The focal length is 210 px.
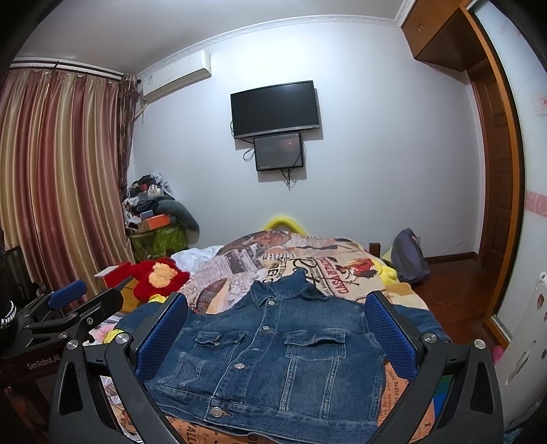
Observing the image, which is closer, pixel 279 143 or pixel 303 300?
pixel 303 300

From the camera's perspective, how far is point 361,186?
1652 millimetres

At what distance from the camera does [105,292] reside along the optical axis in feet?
0.37

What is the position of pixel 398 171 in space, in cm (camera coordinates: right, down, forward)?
(106.0, -51.5, 154.1)

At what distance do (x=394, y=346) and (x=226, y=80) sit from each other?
220.5cm

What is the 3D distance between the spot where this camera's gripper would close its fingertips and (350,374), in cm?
27.7

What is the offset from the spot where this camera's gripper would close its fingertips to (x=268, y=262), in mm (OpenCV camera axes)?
(-32, 102, 801)

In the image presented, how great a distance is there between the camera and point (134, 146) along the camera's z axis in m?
1.98

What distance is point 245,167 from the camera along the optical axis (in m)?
1.81

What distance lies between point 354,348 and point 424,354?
380 mm

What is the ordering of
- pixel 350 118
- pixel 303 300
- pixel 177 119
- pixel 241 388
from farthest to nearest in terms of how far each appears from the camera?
1. pixel 177 119
2. pixel 350 118
3. pixel 303 300
4. pixel 241 388

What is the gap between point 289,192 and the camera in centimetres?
179.8

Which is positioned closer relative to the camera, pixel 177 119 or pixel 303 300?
pixel 303 300

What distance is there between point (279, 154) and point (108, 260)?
183.0 centimetres

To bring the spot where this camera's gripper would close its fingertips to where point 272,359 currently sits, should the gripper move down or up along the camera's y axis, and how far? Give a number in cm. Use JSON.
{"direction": "down", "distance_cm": 19.4}

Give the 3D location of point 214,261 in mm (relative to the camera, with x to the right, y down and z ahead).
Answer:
(-292, 146, 983)

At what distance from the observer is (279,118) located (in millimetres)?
1570

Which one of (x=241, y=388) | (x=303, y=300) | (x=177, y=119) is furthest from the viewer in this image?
(x=177, y=119)

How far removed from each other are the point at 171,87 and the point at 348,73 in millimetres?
1785

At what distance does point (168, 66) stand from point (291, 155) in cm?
171.1

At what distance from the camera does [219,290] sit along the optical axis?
750 mm

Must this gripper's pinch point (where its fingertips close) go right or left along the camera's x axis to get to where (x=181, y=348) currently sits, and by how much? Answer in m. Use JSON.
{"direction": "left", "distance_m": 0.240}

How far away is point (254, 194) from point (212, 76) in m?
1.31

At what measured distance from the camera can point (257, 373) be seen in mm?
272

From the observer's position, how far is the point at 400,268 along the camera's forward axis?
1493 mm

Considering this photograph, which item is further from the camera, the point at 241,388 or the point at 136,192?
the point at 136,192

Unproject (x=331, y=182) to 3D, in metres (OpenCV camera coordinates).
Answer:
(0.469, -0.411, 1.700)
